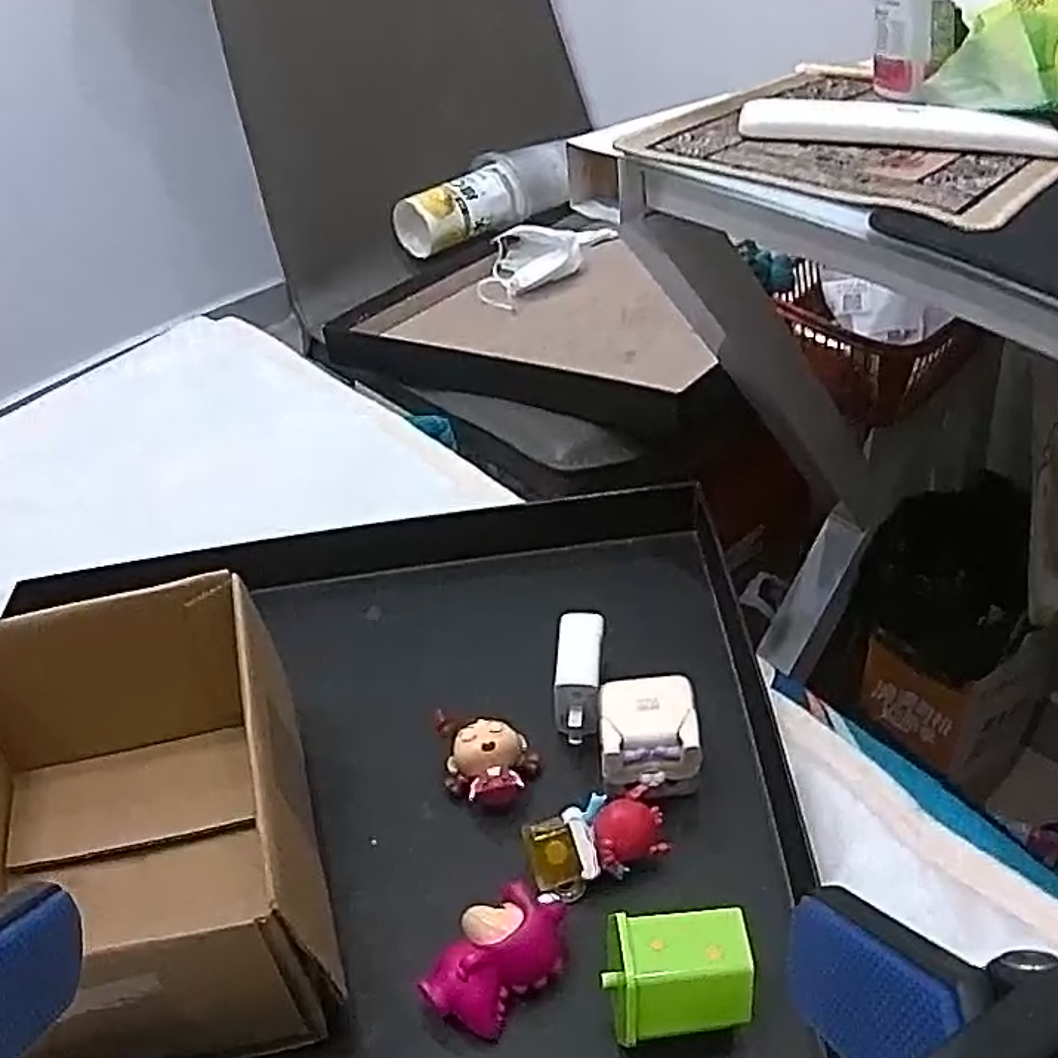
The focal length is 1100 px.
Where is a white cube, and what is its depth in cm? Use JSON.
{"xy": [648, 728], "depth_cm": 45.0}
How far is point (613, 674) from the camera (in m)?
0.53
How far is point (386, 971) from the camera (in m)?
0.43
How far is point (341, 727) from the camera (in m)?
0.53
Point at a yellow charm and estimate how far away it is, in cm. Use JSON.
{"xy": [554, 856], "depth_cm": 43.8}
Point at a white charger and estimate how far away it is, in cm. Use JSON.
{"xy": [579, 666], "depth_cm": 49.1}
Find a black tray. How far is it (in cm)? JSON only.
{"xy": [697, 570], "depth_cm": 57.3}
